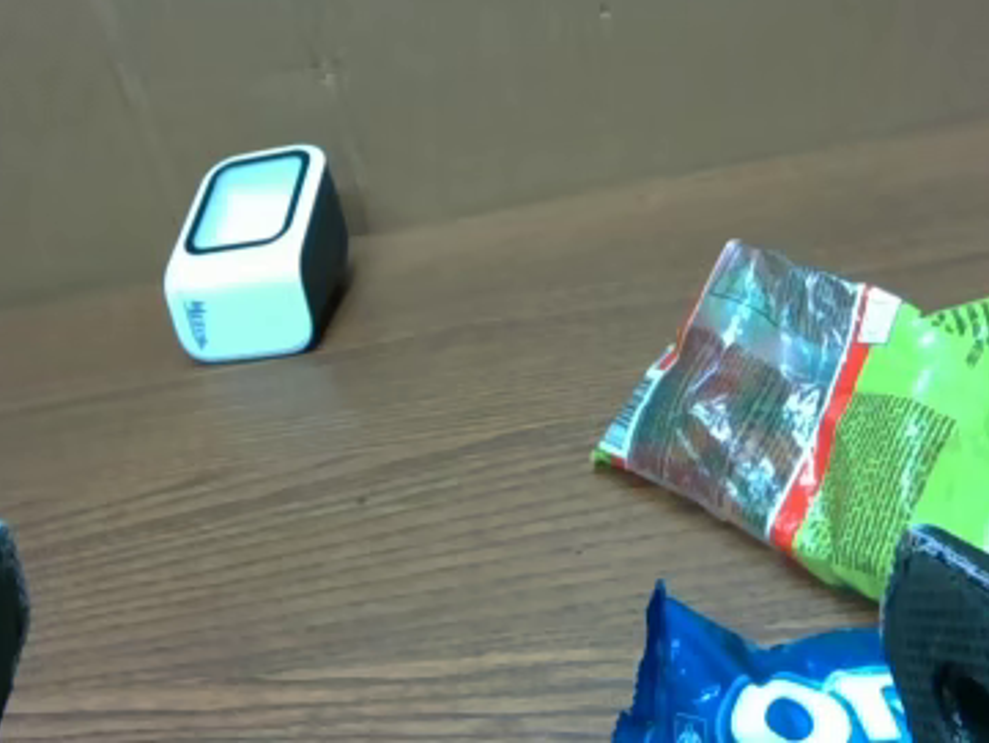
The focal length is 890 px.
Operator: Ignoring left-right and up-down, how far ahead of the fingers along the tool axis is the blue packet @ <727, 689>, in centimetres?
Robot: Something like 8.9 centimetres.
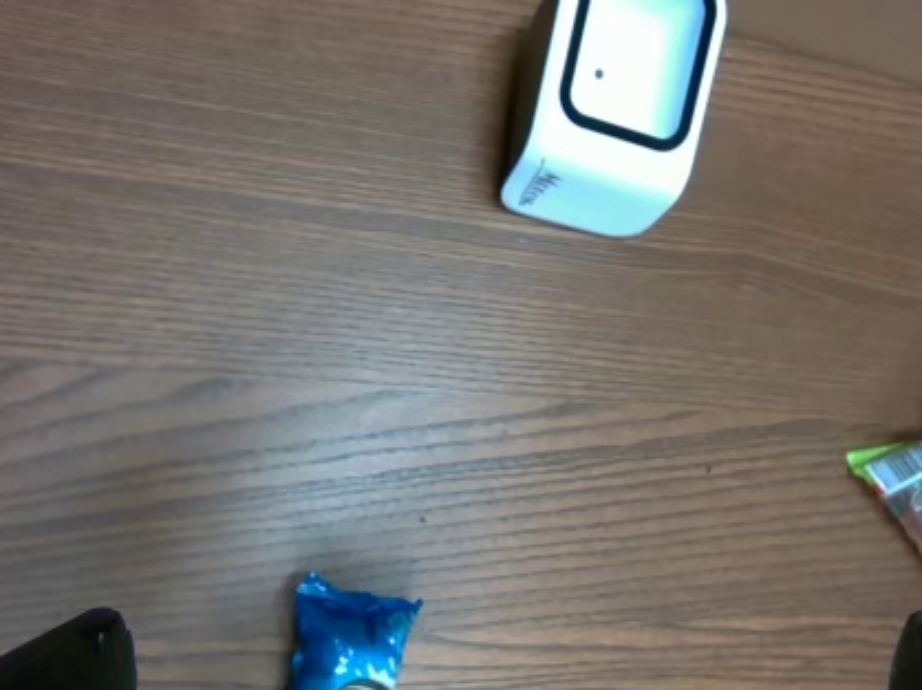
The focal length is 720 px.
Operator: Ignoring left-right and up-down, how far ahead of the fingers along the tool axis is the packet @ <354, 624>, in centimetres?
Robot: Something like 16.6 centimetres.
